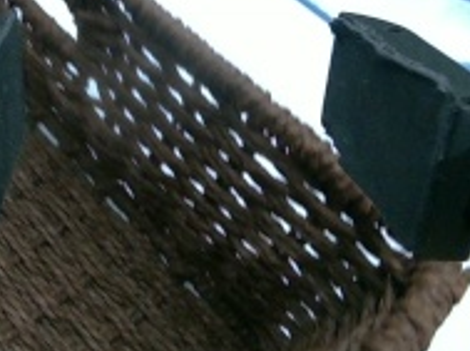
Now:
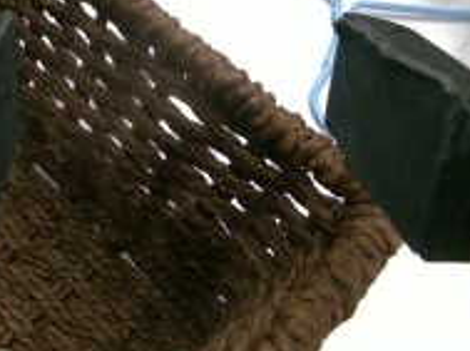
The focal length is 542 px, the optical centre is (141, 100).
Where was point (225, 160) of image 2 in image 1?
[302, 212]
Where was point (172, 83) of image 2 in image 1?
[261, 145]
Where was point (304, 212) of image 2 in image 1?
[374, 262]
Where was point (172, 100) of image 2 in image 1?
[259, 158]
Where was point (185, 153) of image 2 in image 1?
[266, 203]
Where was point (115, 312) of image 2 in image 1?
[183, 337]
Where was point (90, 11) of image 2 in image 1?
[186, 76]
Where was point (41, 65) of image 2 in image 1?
[129, 115]
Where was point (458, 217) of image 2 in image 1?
on the gripper
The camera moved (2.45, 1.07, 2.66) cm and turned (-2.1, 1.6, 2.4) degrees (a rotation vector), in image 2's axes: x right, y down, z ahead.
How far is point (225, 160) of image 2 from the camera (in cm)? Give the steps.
In image 1: (302, 212)
Lens distortion: small
With the camera's turn undone = (302, 212) rotated by (2.1, -1.6, -2.4) degrees = (289, 184)
Parallax in x = 289 - 225 = 64 px
Pixels from centre = 289 - 141 = 148 px
Depth = (focal length * move right - pixels from centre * move ahead) / parallax = (542 * 2.45 - 148 * 2.66) / 64 = (1327.9 - 393.68) / 64 = 934.22 / 64 = 14.6 cm
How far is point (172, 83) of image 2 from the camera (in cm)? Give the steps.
In image 1: (261, 145)
Lens distortion: small
With the camera's turn undone = (261, 145) rotated by (2.1, -1.6, -2.4) degrees = (246, 120)
Parallax in x = 246 - 172 = 74 px
Pixels from centre = 246 - 141 = 105 px
Depth = (focal length * move right - pixels from centre * move ahead) / parallax = (542 * 2.45 - 105 * 2.66) / 74 = (1327.9 - 279.3) / 74 = 1048.6 / 74 = 14.2 cm
